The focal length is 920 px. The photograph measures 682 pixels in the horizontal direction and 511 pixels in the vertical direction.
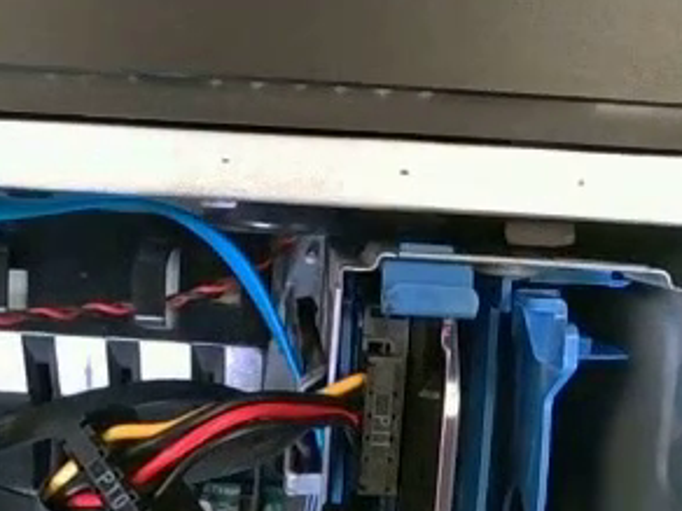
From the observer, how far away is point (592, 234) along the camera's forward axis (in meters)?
0.162

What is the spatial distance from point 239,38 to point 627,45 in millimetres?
60

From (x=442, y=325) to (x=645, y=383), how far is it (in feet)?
0.185

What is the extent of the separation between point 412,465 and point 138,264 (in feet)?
0.259

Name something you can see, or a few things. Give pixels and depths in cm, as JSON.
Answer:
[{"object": "blue plastic carrier", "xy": [526, 449], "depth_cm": 20.0}]

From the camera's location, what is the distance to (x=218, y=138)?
0.481ft

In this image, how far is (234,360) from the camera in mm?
221

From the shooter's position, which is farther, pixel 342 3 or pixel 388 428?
pixel 388 428

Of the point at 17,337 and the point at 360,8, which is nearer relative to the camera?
the point at 360,8

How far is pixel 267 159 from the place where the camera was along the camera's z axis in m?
0.147

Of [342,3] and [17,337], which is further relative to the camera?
[17,337]

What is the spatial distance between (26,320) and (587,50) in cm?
13.8

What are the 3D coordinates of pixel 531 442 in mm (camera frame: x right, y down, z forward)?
(40, 40, 196)

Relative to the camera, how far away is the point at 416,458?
171mm

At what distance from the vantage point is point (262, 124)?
148mm

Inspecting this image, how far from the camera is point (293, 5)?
0.476 ft

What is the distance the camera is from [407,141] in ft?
0.487

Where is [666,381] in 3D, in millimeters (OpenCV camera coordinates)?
(67, 26, 191)
